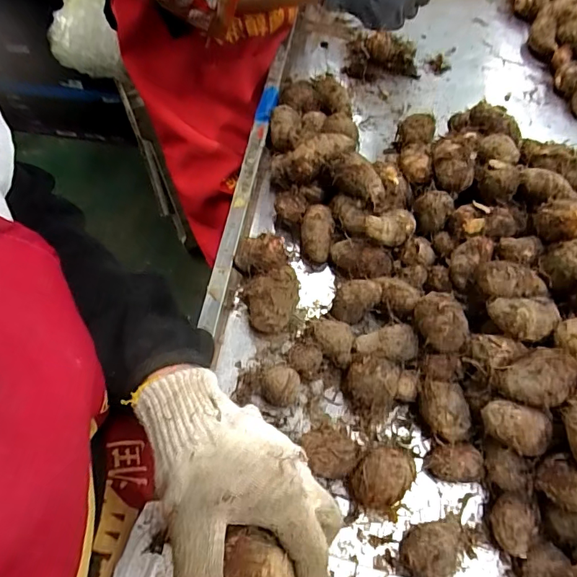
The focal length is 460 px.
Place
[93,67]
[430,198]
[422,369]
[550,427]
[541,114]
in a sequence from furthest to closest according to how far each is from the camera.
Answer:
[93,67]
[541,114]
[430,198]
[422,369]
[550,427]

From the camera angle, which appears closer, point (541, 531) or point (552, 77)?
point (541, 531)

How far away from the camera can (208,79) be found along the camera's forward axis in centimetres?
71.5

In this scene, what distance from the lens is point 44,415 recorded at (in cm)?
20.7

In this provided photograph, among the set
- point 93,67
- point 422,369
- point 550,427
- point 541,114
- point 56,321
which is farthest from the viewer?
point 93,67

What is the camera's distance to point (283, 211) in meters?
0.541

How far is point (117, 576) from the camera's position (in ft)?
1.072

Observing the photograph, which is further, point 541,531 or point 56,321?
point 541,531

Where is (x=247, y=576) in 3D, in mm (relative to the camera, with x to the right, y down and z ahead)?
(-20, 144, 233)

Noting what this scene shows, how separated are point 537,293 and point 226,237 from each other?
0.334 meters

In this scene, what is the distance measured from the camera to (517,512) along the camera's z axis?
38.4 cm

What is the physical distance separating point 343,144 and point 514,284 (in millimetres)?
251

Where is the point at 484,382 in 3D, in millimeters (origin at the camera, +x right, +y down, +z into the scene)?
(180, 86, 418)

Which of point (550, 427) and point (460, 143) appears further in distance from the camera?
point (460, 143)

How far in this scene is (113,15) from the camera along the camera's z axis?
0.713 m

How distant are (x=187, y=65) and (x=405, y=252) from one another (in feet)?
1.478

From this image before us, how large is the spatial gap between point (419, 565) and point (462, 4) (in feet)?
3.072

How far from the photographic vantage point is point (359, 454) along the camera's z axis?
40.5cm

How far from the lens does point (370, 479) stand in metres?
0.392

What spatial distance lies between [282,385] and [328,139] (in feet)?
0.980

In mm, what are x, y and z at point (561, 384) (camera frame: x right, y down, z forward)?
(227, 80, 378)

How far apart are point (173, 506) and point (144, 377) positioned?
0.241 ft

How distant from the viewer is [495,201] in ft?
1.723
